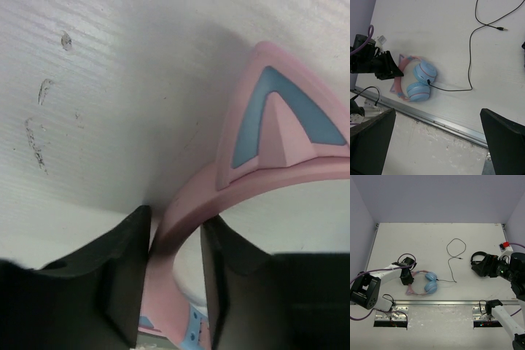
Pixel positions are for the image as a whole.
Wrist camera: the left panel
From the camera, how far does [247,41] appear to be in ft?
0.33

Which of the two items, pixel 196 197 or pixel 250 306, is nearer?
pixel 250 306

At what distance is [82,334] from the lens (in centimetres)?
6.1

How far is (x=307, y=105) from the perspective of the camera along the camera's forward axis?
83mm

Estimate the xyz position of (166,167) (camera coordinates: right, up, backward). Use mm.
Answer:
(-4, 4, -133)

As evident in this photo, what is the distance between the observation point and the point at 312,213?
0.15 metres

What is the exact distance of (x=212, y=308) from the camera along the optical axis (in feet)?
0.27

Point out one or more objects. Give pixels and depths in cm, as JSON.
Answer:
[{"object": "cat ear", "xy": [280, 124], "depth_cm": 8.8}]

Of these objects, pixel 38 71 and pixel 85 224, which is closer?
pixel 38 71

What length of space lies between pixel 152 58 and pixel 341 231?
5.33 inches

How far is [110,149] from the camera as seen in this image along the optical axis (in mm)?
129

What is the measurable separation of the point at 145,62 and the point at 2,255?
0.14 m

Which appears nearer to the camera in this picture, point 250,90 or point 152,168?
point 250,90

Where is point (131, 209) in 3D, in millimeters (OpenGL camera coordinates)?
(-22, -18, -149)

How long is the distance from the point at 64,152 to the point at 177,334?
12.1 cm

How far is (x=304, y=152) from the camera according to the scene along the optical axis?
0.09m

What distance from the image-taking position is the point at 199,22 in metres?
0.10

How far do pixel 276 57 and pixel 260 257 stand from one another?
0.06 metres
